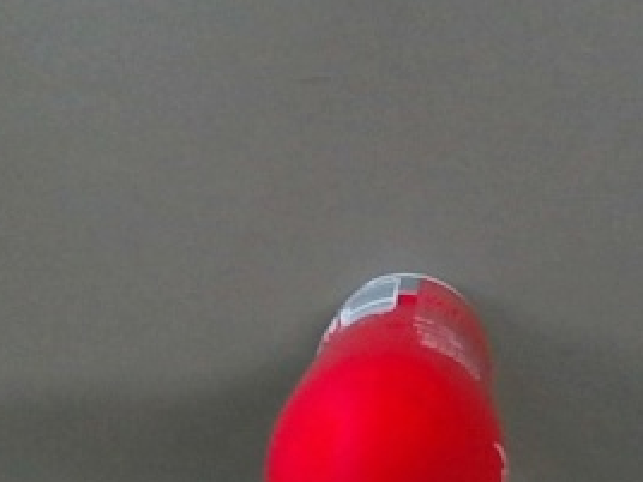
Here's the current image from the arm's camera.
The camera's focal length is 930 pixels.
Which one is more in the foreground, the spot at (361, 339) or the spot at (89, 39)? spot at (361, 339)
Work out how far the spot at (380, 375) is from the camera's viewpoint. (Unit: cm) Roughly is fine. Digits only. 18
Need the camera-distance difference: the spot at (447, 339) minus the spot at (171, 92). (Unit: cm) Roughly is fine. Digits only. -7
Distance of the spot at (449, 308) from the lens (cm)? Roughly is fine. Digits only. 27
